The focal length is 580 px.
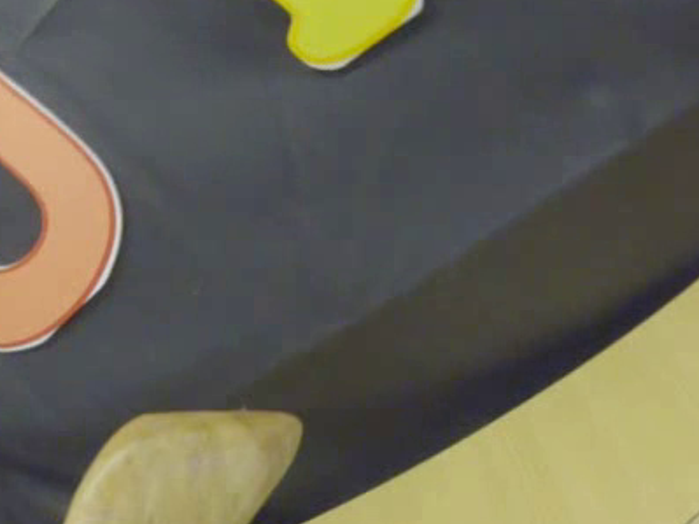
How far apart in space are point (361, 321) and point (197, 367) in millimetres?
177

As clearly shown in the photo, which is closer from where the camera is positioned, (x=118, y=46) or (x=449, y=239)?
(x=118, y=46)

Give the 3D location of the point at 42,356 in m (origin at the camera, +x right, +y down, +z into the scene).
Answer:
(-0.332, 0.108, 0.557)

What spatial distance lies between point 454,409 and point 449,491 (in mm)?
117

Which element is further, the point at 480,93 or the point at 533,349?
the point at 533,349

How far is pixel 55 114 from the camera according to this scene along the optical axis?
456 millimetres

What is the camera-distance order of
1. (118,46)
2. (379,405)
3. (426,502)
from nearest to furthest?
(118,46)
(426,502)
(379,405)

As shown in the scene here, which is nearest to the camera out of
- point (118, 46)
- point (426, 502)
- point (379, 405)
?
point (118, 46)

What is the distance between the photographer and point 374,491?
1.863 ft

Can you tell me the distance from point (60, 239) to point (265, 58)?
27.5 cm

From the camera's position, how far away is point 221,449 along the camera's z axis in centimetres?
7.9

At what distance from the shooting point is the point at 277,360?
0.57 meters

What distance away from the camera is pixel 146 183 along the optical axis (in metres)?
0.48

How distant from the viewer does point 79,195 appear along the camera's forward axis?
0.49m

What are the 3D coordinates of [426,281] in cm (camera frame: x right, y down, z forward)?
(7.1, 1.6, 53.5)

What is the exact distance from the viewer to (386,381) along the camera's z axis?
0.59 meters

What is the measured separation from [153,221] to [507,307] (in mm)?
340

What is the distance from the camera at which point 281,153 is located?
0.48 m

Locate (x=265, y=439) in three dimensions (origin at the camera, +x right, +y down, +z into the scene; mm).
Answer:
(-13, 31, 84)

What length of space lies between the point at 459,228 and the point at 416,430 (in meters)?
0.26

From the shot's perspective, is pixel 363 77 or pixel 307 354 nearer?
pixel 363 77

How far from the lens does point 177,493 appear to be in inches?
2.88

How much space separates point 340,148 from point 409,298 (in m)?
0.17
